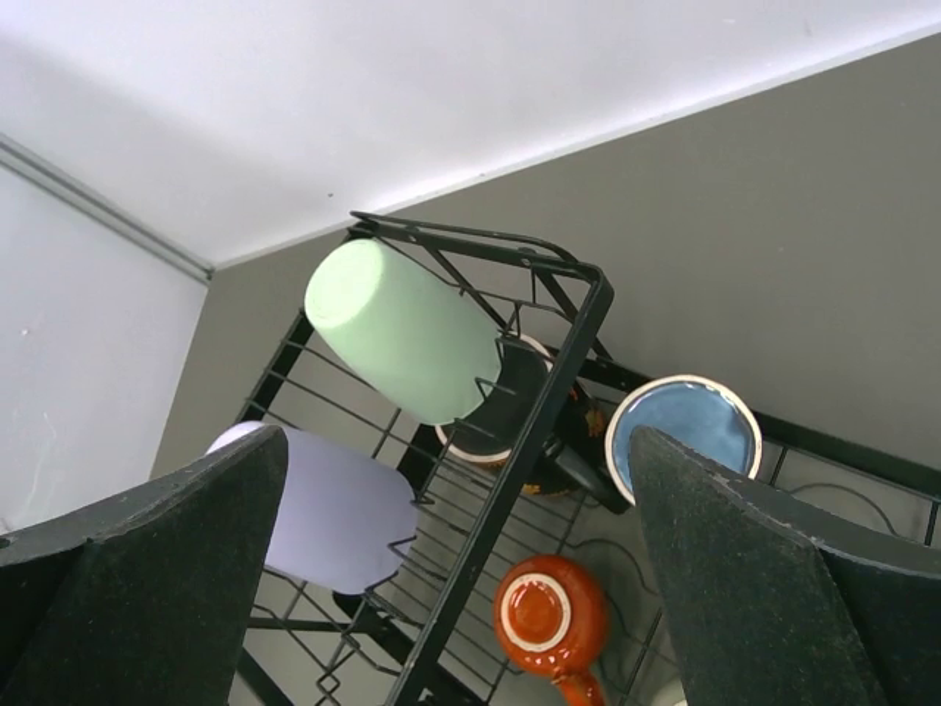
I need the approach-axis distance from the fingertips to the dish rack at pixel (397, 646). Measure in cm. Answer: 4.1 cm
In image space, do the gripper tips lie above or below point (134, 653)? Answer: above
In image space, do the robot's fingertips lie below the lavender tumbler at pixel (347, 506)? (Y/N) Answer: N
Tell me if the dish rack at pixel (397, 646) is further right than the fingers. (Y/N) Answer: N
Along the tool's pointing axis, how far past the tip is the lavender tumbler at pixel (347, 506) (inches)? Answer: 1.9 in
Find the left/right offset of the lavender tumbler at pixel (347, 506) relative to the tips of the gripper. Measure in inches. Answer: left 2.3 in
